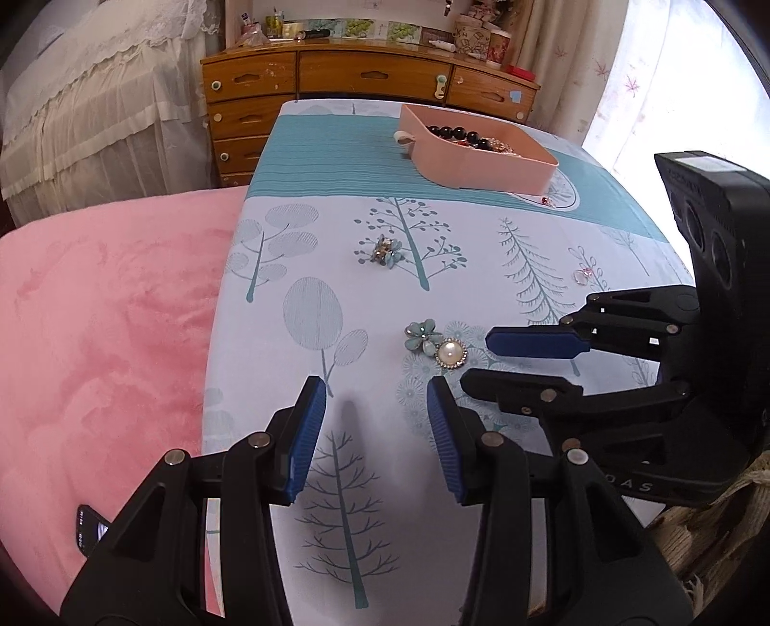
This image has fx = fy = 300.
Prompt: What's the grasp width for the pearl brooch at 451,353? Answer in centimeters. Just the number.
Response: 2.0

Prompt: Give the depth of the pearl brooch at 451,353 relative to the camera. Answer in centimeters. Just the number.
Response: 18.8

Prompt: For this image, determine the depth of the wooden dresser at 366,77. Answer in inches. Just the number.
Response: 33.8

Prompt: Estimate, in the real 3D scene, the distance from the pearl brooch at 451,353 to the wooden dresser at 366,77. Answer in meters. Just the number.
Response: 1.098

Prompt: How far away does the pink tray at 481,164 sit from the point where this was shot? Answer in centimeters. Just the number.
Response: 29.4

